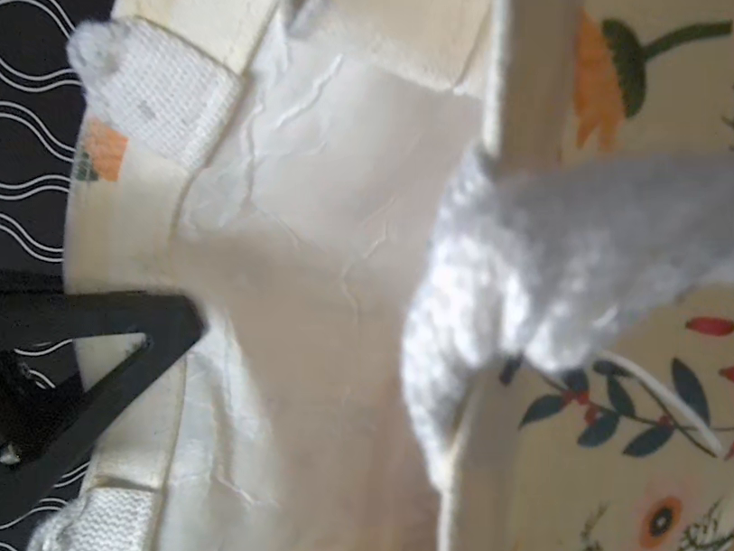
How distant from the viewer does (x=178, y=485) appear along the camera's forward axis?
8.79 inches

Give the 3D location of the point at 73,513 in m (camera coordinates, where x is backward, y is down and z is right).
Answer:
(-0.216, 0.077, -0.097)

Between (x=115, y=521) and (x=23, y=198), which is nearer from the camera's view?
(x=115, y=521)

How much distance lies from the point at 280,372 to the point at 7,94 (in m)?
0.418

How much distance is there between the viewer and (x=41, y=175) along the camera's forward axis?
564mm

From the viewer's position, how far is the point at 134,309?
20.5 centimetres

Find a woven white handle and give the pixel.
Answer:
[663, 219]

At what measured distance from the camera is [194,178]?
0.213m

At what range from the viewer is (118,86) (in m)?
0.204

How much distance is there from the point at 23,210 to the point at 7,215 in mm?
12

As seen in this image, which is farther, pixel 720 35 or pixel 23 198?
pixel 23 198

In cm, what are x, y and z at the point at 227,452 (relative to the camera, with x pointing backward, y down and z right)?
(-23.0, 6.3, -5.0)

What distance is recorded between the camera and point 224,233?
0.730 feet

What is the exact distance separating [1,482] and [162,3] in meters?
0.140

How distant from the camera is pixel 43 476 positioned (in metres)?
0.201

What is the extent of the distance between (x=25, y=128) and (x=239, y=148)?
41.2 centimetres

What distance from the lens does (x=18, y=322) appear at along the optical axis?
0.189 metres

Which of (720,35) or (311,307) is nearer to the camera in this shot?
(720,35)
